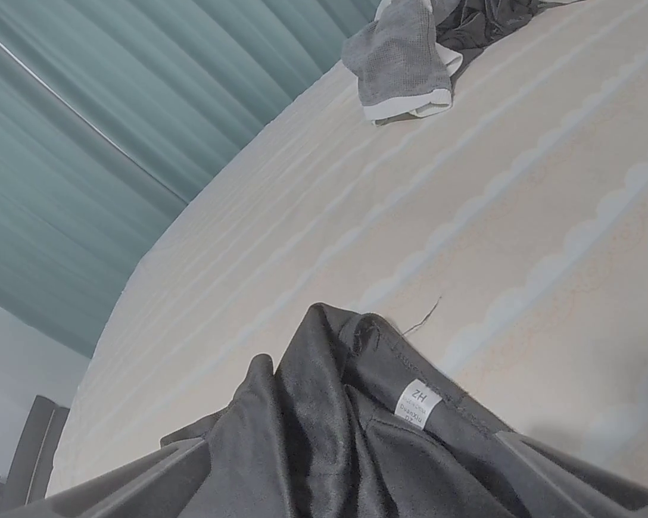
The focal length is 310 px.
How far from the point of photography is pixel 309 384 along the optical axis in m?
0.162

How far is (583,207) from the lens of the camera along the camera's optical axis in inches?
5.55

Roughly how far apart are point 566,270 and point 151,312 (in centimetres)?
71.4

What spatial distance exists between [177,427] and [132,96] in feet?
5.323

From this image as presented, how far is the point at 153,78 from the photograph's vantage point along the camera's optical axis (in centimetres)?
128.5

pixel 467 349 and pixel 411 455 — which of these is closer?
pixel 411 455

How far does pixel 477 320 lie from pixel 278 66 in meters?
1.595

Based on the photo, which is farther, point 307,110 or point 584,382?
point 307,110

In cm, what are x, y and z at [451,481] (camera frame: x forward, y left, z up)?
(9.4, -4.9, -8.5)

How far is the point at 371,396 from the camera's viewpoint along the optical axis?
0.147 metres

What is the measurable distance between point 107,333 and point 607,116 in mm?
1318

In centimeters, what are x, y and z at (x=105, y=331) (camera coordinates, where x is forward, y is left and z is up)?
(104.6, 86.2, -26.4)

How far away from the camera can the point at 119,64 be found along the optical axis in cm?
120.4

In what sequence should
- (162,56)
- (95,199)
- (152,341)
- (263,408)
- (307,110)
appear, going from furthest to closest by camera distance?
(95,199) → (162,56) → (307,110) → (152,341) → (263,408)

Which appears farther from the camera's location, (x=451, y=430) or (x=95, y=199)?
(x=95, y=199)

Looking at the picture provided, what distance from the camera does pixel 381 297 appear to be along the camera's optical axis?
20.7cm

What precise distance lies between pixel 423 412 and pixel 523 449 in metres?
0.061

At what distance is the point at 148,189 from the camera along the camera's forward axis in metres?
1.574

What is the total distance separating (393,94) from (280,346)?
1.046 feet

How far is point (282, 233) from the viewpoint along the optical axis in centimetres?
38.2

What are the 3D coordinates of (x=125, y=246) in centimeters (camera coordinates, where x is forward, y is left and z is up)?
(171.5, 120.8, 9.3)

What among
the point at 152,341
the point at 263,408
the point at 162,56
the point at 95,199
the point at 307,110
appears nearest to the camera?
the point at 263,408

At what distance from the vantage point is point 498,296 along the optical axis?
149 mm
